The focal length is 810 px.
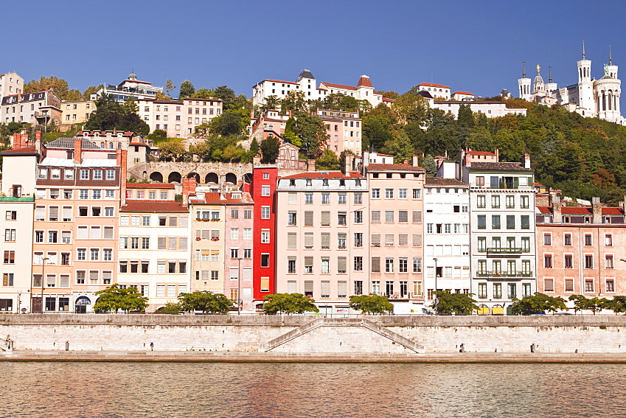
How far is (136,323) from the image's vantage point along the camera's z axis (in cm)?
5817

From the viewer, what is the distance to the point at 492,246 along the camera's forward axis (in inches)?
2901

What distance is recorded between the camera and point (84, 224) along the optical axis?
7196 centimetres

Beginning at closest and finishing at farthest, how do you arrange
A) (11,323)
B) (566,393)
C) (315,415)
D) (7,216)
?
1. (315,415)
2. (566,393)
3. (11,323)
4. (7,216)

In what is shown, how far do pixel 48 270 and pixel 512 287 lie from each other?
41.2 m

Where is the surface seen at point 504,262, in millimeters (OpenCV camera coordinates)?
(17282, 4786, 73512)

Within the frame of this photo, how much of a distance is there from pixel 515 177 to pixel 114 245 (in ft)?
121

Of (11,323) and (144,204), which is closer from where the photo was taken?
(11,323)

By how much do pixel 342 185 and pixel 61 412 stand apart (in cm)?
3940

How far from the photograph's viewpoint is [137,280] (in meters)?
71.2

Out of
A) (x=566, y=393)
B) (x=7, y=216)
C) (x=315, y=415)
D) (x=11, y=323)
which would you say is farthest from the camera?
(x=7, y=216)

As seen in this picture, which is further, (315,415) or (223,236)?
(223,236)

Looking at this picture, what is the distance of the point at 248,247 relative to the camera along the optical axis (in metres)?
73.6

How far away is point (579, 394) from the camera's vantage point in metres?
45.7

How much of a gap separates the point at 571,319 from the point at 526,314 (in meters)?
7.18

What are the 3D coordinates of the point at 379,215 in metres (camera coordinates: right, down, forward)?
(5.95, 0.60, 72.96)

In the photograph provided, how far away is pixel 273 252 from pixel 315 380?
2546cm

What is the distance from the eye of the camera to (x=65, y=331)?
58.1 meters

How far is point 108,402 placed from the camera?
4146cm

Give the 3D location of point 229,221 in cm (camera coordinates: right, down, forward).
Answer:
(-757, 114, 7368)

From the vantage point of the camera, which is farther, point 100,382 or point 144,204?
point 144,204

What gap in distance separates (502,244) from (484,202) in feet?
13.5

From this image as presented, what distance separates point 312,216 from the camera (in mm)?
72576
